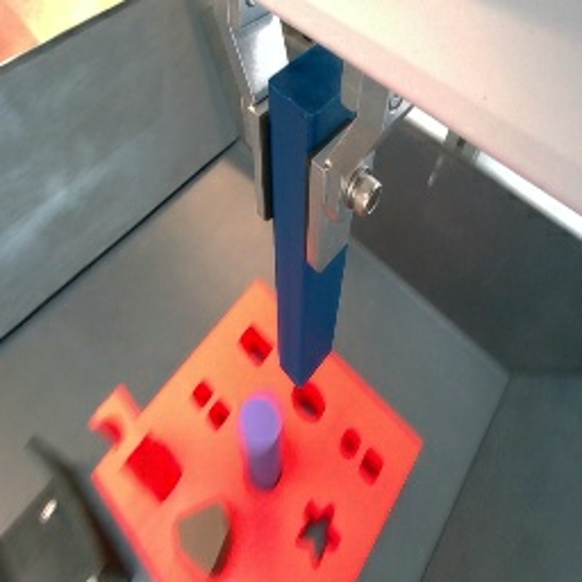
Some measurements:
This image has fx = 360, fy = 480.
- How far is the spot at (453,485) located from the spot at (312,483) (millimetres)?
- 167 millimetres
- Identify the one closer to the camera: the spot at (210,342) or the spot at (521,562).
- the spot at (521,562)
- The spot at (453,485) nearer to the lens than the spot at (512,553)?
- no
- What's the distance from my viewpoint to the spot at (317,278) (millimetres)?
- 179 millimetres
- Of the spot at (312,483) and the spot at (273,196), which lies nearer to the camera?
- the spot at (273,196)
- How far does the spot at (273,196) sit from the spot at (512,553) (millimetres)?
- 332 millimetres
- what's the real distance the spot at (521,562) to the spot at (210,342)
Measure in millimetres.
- 332 millimetres
